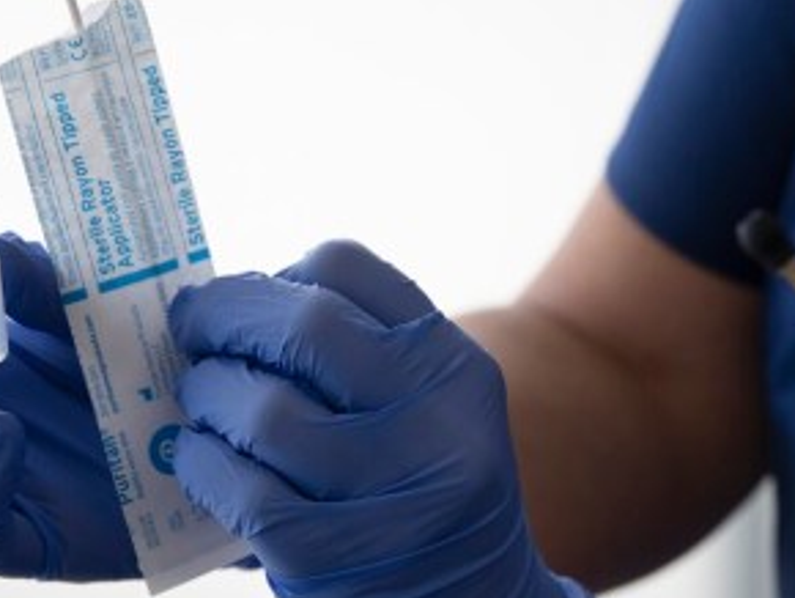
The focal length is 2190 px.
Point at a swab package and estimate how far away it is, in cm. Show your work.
Pixel: (119, 261)
Endpoints: (86, 15), (174, 585)
Size in pixels = sqrt((174 - 86)^2 + (585 - 15)^2) = 577 px
Actual size ≈ 13.7 cm
Distance = focal length * actual size / size in pixels = 2190 * 13.7 / 577 = 52.0 cm
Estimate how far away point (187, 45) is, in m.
0.727
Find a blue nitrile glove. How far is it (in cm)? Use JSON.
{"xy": [390, 517], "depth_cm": 53.0}
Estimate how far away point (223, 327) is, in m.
0.525
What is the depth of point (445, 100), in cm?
82.6
